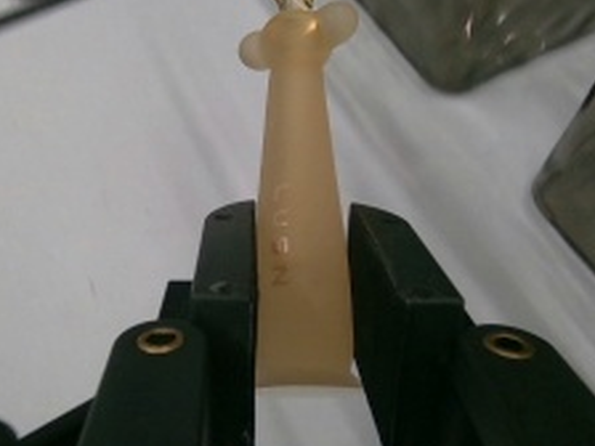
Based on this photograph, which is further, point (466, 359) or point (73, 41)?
point (73, 41)

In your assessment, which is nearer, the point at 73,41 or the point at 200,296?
the point at 200,296

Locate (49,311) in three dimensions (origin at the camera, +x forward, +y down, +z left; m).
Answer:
(0.162, 0.026, 0.072)

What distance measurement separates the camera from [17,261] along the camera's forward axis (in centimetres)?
16.9

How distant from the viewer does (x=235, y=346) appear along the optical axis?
0.237 ft

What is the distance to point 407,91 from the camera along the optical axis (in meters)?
0.20

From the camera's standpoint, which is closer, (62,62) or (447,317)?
(447,317)

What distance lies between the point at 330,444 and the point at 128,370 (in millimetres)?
97

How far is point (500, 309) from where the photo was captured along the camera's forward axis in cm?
16.3

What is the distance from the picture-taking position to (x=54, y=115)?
195mm

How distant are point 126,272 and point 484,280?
0.10m

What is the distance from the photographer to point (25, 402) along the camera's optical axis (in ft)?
0.49

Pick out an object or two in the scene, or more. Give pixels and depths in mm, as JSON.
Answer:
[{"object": "plastic spoon", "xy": [298, 195], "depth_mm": 96}]

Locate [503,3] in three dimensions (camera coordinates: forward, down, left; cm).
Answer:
(16.7, -6.2, -5.8)

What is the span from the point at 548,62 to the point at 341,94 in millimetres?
72

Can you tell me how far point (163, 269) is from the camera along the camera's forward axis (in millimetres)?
168

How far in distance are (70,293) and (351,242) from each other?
4.10 inches

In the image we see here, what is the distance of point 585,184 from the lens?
157 millimetres
